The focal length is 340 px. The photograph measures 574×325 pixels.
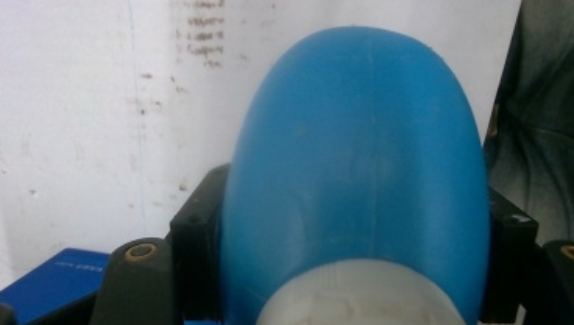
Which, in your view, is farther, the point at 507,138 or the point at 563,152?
the point at 507,138

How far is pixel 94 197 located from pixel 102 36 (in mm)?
150

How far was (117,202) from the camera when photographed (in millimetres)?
334

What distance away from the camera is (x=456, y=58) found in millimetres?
258

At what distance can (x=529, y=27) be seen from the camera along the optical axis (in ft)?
1.12

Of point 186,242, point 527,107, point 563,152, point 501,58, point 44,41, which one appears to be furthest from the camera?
point 527,107

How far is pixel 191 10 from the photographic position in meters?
0.27

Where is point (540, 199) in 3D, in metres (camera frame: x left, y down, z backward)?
(-0.294, 0.043, -0.376)

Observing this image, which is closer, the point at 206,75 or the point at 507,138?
the point at 206,75

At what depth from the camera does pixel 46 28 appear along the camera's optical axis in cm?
29.2

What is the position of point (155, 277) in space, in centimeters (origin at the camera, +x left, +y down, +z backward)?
(2.5, 2.1, -6.4)

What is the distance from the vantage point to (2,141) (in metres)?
0.33

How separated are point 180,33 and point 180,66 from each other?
0.03 m

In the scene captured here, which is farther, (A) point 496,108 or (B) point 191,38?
(A) point 496,108

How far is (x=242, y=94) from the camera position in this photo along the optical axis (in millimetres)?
287

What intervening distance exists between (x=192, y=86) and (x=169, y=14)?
58 mm

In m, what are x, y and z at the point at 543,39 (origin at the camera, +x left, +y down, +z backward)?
(-0.273, -0.131, -0.345)

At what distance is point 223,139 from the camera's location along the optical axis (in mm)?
301

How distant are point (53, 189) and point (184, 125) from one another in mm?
154

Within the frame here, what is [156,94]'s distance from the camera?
297 mm

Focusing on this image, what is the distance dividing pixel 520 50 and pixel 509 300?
1.249 ft

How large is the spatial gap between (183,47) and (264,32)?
0.226ft

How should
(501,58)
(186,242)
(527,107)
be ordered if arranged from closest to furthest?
1. (186,242)
2. (501,58)
3. (527,107)
